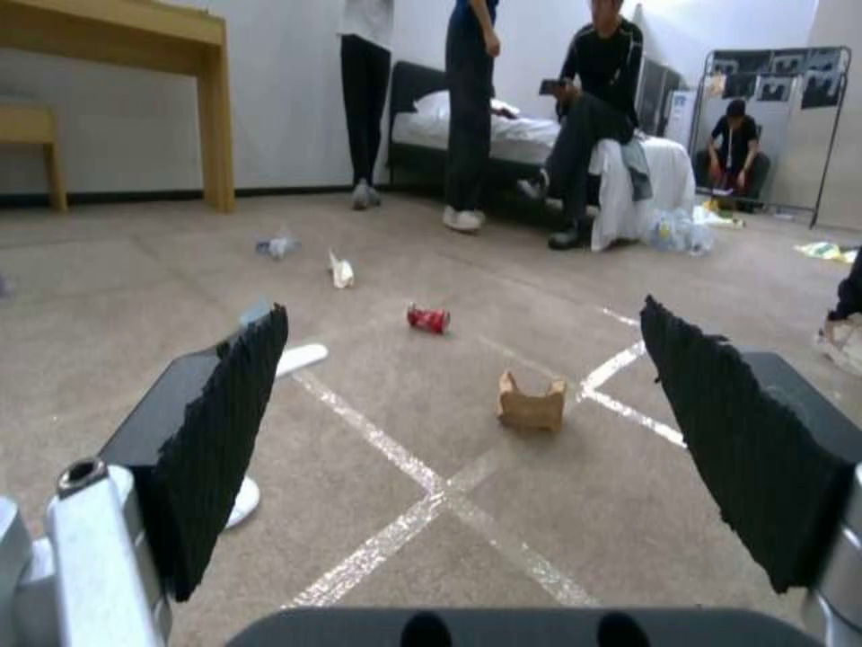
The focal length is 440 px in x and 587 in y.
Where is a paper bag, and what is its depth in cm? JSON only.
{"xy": [532, 404], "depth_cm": 94.3}
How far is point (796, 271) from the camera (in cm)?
264.0
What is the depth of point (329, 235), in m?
2.30
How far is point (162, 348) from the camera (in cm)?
113.0
